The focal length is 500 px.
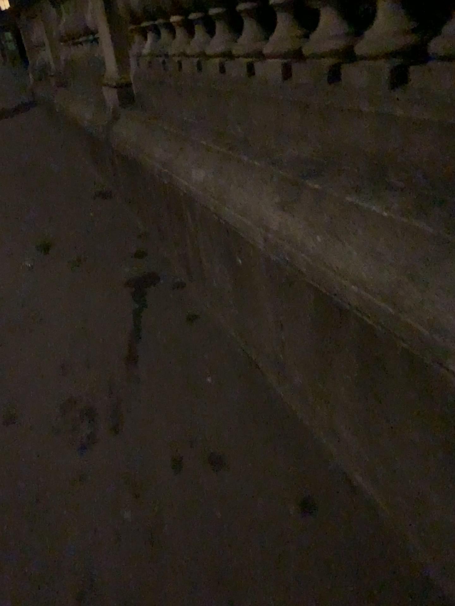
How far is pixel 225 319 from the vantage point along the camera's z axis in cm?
207

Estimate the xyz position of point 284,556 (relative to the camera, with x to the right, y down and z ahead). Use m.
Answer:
(0.15, 0.66, 1.27)

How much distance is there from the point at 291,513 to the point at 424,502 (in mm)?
398

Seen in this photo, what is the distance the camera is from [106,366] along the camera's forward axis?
2043 millimetres

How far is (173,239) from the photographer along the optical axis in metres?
2.49

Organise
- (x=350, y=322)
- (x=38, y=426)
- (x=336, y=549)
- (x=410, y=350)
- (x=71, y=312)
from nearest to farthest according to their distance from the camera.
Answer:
(x=410, y=350) < (x=350, y=322) < (x=336, y=549) < (x=38, y=426) < (x=71, y=312)

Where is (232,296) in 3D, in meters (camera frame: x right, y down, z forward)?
(0.02, 0.00, 1.89)

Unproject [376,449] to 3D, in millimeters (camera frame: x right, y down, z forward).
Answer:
(370, 377, 1235)

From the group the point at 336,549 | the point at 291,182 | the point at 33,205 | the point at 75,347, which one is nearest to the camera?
the point at 336,549

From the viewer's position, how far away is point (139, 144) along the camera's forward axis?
8.77 ft

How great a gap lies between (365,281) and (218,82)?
1299 millimetres

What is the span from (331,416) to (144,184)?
1777 mm

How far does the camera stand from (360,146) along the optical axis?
4.13 ft

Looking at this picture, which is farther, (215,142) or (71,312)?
(71,312)

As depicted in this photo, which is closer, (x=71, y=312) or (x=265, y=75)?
(x=265, y=75)

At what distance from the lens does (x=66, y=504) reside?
1.51 metres

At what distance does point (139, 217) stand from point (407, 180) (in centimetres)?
209

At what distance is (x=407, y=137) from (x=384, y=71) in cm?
20

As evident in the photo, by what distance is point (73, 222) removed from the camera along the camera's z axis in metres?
3.46

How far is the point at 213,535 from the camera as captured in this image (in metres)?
1.36

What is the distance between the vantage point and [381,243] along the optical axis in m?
1.07

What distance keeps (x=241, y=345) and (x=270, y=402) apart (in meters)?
0.31

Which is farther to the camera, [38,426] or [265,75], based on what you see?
[38,426]
